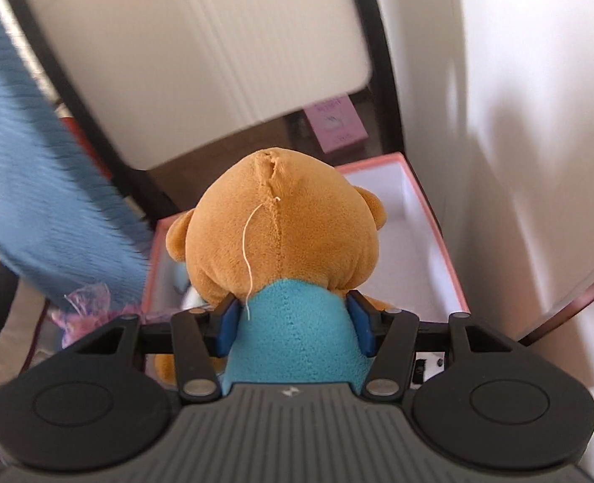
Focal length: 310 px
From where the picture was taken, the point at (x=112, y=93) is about 242 mm away.
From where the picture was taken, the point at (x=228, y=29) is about 220 mm away.
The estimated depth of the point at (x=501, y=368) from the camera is 57 mm.
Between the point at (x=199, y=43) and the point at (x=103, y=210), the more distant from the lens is the point at (x=103, y=210).
